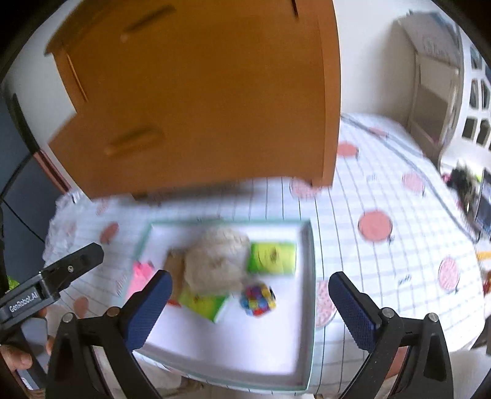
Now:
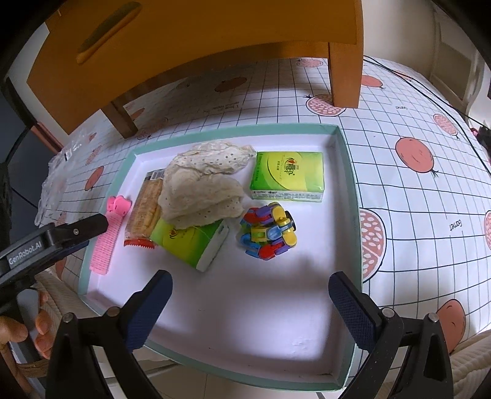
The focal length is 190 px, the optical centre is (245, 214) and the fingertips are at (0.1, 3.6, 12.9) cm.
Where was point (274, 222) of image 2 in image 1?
[262, 296]
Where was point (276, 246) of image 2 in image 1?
[264, 309]
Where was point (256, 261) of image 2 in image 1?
[251, 317]
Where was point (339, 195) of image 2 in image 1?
[307, 270]
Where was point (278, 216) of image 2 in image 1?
[265, 293]
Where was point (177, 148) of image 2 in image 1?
[188, 226]
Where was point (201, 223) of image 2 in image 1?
[215, 293]
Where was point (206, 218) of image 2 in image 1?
[219, 291]
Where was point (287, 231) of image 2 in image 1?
[270, 302]
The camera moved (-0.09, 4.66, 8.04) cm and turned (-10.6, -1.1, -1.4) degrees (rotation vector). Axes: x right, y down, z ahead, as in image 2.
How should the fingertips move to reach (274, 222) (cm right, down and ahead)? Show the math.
Same point in image 1: (262, 296)
Lens distortion: too large to triangulate
Depth by eye ≈ 14.3 cm
Right of the camera = (x - centre x) · depth / focal length = (274 - 245) · 14.3 / 190 = 2.2 cm
Down from the camera = (y - centre y) · depth / focal length = (222 - 214) · 14.3 / 190 = 0.6 cm
From the fingertips = (right, down, depth) - fingertips = (2.2, 0.6, 14.3) - (0.1, 3.6, 12.9) = (2.1, -3.0, 1.4) cm
Is that point where the fingertips would close? no
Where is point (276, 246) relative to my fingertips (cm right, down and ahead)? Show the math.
Same point in image 1: (264, 309)
Lens distortion: too large to triangulate
Depth by eye ≈ 14.2 cm
Right of the camera = (x - centre x) · depth / focal length = (276 - 245) · 14.2 / 190 = 2.3 cm
Down from the camera = (y - centre y) · depth / focal length = (246 - 214) · 14.2 / 190 = 2.4 cm
From the fingertips = (right, down, depth) - fingertips = (2.3, 2.4, 14.2) - (0.1, 3.6, 12.9) = (2.2, -1.2, 1.3) cm
Is that point where the fingertips would close? no
